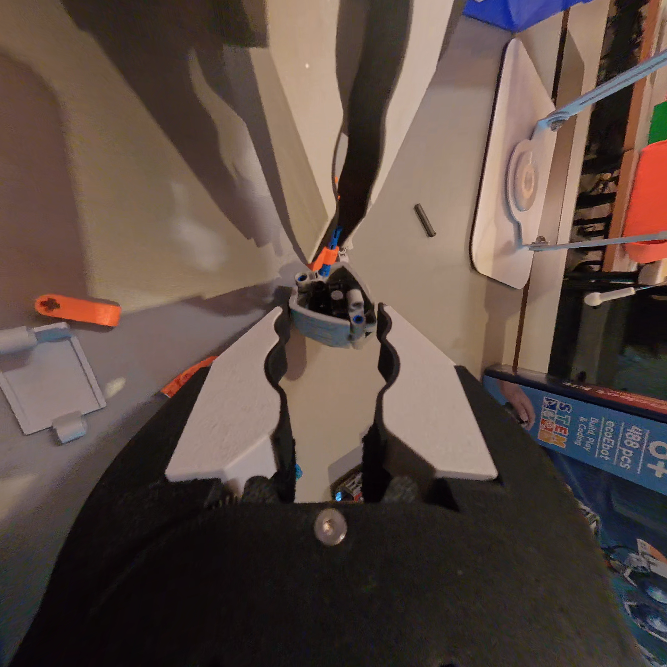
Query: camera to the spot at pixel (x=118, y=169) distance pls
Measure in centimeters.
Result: 11.1 cm
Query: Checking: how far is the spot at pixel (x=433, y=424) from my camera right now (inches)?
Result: 2.9 in
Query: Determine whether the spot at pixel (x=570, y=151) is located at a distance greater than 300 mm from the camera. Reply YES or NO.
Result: YES
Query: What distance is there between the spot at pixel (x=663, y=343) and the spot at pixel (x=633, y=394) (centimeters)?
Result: 123.0 cm
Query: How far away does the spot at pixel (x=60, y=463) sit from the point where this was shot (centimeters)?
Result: 11.2 cm
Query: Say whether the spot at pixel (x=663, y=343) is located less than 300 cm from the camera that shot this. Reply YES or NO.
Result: YES
